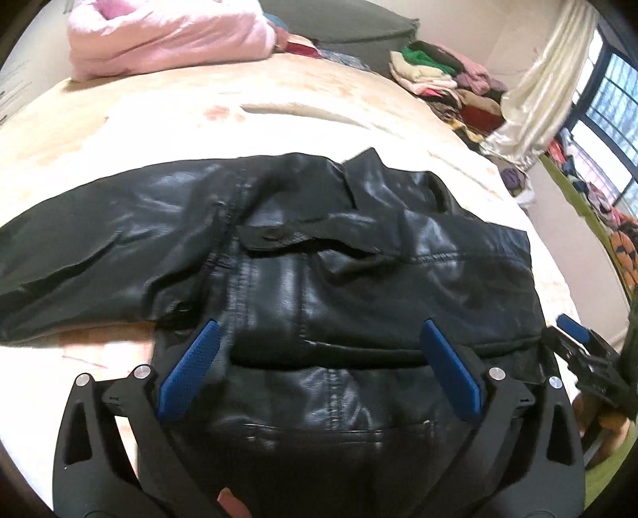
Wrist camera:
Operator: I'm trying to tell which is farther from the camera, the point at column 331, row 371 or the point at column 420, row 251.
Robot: In this photo, of the point at column 331, row 371 and the point at column 420, row 251, the more distant one is the point at column 420, row 251.
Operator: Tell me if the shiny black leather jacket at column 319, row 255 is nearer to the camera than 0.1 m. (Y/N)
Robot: N
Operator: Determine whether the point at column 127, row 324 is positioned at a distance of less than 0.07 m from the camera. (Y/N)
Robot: N
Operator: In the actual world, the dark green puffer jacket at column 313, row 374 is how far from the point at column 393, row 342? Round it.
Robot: The camera can't see the dark green puffer jacket from here.
